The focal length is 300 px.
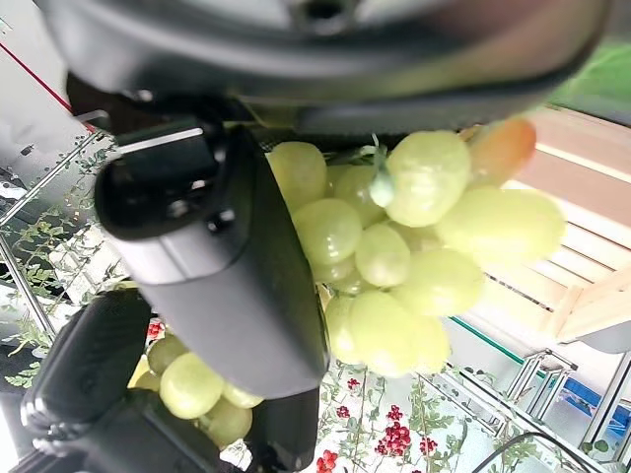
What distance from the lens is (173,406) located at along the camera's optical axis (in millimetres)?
100

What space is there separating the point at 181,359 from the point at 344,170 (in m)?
0.087

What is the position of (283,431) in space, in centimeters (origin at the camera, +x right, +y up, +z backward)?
(-1.6, -9.2, -14.7)

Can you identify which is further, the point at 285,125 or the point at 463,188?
the point at 463,188

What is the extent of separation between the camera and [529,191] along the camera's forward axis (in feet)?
0.279

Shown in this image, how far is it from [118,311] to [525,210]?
135mm

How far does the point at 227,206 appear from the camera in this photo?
5.2 cm

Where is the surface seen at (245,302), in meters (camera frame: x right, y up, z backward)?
(-0.014, -0.012, -0.061)

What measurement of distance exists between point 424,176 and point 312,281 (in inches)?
1.71

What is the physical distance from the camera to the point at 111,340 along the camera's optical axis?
0.331ft

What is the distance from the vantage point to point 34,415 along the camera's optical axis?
0.087 meters

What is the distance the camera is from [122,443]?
0.296 ft

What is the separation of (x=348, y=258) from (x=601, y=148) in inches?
16.06

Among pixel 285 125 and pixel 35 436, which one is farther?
pixel 35 436

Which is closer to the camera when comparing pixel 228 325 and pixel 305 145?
pixel 228 325

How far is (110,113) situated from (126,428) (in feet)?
0.304

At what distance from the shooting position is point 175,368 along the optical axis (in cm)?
10.4

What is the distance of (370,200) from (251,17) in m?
0.063

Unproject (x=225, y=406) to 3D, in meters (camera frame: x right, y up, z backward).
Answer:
(-0.037, -0.066, -0.121)

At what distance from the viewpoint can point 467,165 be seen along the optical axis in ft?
0.284

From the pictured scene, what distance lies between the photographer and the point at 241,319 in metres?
0.063
